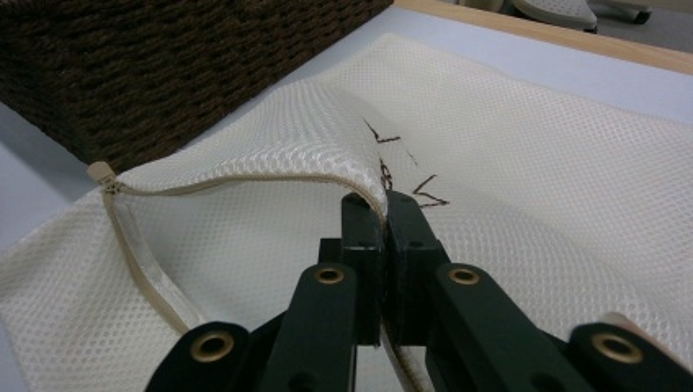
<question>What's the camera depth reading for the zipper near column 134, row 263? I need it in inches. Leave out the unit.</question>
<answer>7.3</answer>
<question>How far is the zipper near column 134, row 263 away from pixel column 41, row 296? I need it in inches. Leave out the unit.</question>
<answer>1.6</answer>
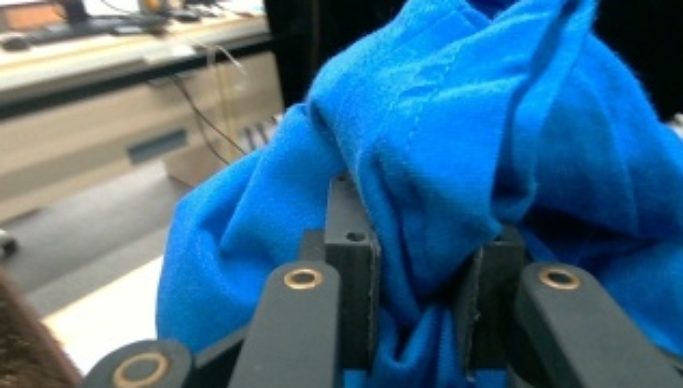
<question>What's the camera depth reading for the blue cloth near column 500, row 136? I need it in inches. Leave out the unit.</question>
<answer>3.0</answer>
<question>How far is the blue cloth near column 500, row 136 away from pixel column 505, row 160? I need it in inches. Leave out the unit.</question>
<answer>0.2</answer>
